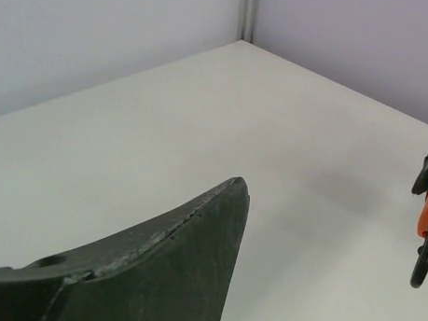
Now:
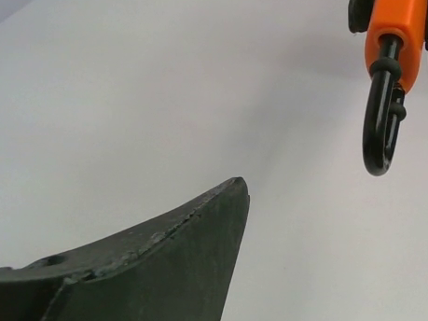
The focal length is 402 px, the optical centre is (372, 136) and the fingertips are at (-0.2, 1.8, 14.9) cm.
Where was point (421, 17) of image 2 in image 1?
out of view
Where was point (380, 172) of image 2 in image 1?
[414, 290]
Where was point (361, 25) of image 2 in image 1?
[419, 191]
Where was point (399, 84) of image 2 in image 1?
out of view
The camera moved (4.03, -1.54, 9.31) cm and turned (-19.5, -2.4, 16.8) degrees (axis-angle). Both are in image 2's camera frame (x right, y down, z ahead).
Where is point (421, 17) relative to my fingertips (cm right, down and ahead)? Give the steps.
Match in image 1: out of view, so can't triangulate
Depth by eye ≈ 13.8 cm
Right of the camera = (x - centre x) * depth / focal length = (421 - 372) * 13.8 / 402 = 1.7 cm
Down from the camera = (y - centre y) * depth / focal length = (17 - 136) * 13.8 / 402 = -4.1 cm
Offset = (right, down, depth) - fingertips = (1.7, -4.1, 13.8) - (-0.2, 1.8, 14.9) = (1.9, -5.9, -1.1) cm
Between the fingers? no
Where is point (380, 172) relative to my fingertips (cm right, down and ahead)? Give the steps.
Match in image 1: (414, 290)
Lens distortion: small
Corrected for the turn = (414, 290) rotated by (19.5, 2.4, -16.8) degrees = (449, 129)
Disparity in x = 449 - 380 = 69 px
Pixels from centre = 449 - 372 = 77 px
Depth = (focal length * move right - pixels from centre * move ahead) / disparity = (402 * 4.03 - 77 * 9.31) / 69 = (1620.06 - 716.87) / 69 = 903.19 / 69 = 13.1 cm
Right of the camera = (x - centre x) * depth / focal length = (380 - 372) * 13.1 / 402 = 0.3 cm
Down from the camera = (y - centre y) * depth / focal length = (172 - 136) * 13.1 / 402 = 1.2 cm
Offset = (right, down, depth) - fingertips = (0.3, 1.2, 13.1) - (-0.2, 1.8, 14.9) = (0.5, -0.6, -1.8) cm
Between the fingers? maybe
